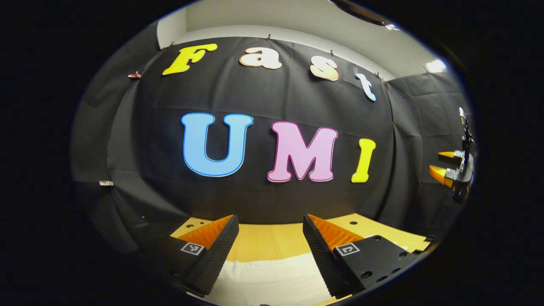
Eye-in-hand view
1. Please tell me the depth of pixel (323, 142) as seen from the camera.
It's about 25 inches away.
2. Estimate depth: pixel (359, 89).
About 26 inches from the camera.
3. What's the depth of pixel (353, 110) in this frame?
Looks like 26 inches.
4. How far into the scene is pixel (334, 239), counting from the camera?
Looks like 3 inches.
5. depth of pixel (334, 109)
Close to 26 inches.
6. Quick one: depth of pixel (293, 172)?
The camera is 25 inches from pixel (293, 172).
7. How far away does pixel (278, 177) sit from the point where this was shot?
Estimated at 24 inches.
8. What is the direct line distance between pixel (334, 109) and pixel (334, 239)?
approx 29 inches
